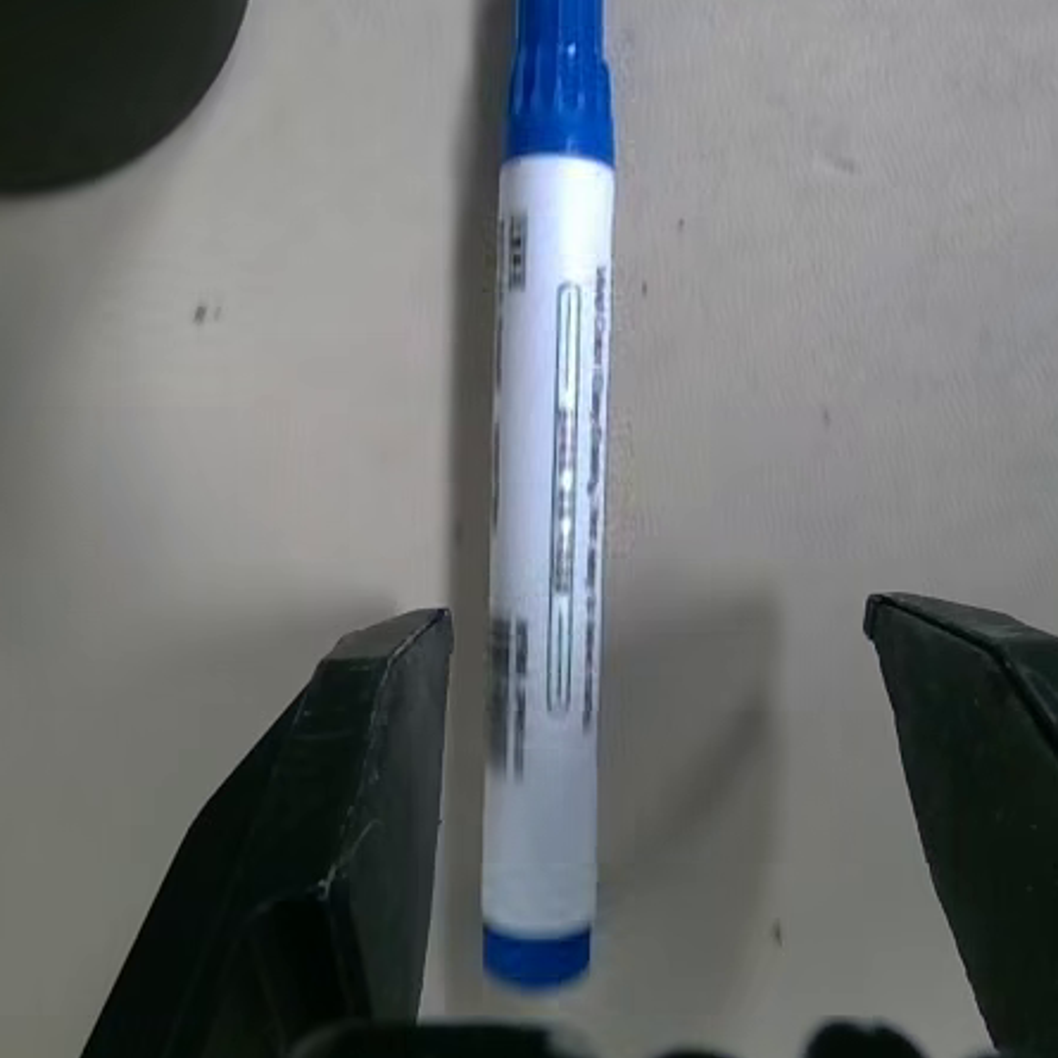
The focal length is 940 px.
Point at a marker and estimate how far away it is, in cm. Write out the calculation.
Location: (555, 590)
Endpoints: (493, 469), (605, 471)
Apparent size = √((605 - 493)² + (471 - 469)²) = 112 px
Physical size ≈ 1.4 cm
Depth = focal length · physical size / apparent size = 940 · 1.4 / 112 = 11.8 cm
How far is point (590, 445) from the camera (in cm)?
11.9
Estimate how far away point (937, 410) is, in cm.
12.8
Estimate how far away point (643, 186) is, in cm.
12.1
